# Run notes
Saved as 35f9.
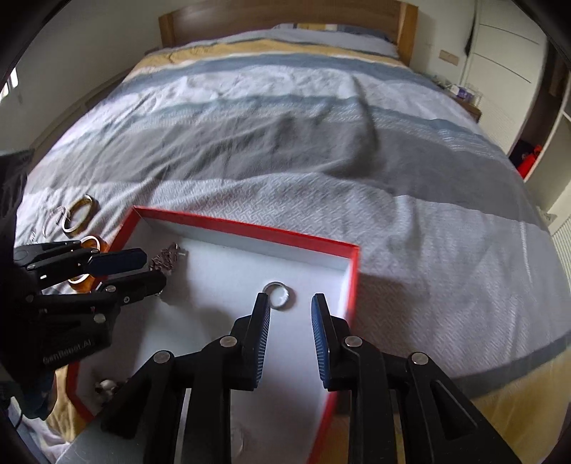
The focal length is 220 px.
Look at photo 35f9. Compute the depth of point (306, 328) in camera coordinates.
Maybe 15.0 centimeters.

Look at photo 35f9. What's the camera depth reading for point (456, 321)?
I'd estimate 13.7 centimeters.

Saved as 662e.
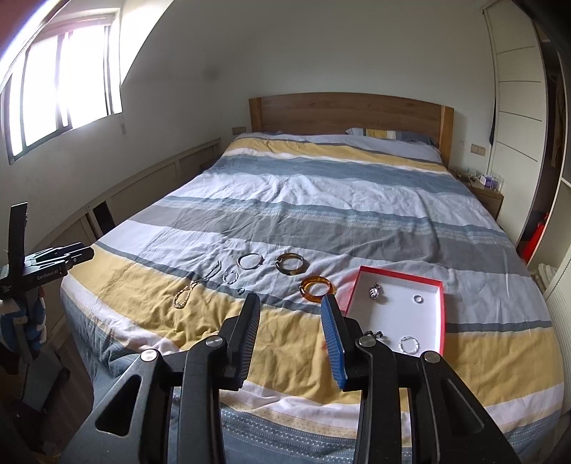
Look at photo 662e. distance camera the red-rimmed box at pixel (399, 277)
Somewhere near 46.0 centimeters.

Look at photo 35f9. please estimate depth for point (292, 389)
12.7 centimeters.

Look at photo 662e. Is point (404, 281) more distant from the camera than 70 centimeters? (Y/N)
N.

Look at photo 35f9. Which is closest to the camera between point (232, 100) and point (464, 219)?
Should be point (464, 219).

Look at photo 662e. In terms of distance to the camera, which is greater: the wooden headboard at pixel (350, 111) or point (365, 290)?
The wooden headboard at pixel (350, 111) is further away.

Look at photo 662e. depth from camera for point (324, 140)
The camera is 151.8 centimeters from point (324, 140).

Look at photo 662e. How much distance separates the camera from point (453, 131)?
It's about 135.9 centimeters away.

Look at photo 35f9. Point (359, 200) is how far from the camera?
19.7 centimeters from the camera.

